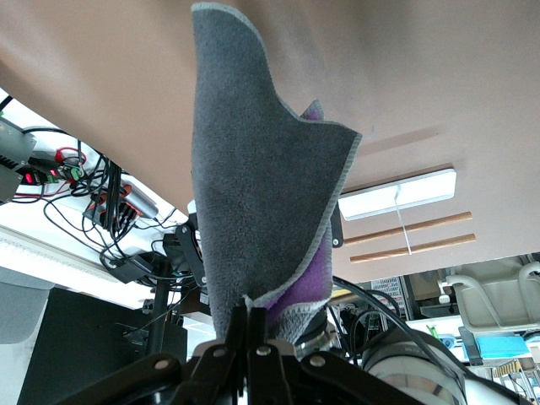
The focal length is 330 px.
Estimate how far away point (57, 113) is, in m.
0.469
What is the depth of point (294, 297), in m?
0.167
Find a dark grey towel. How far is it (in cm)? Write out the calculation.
Position in the image: (271, 168)
Edge pixels: (192, 170), (348, 170)
Span in pixels = 348 - 192 = 156 px
Actual span ≈ 9.5 cm
Distance from the camera = focal length · actual span / span in pixels = 330 · 9.5 / 156 = 20.1 cm
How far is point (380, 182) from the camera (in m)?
0.643
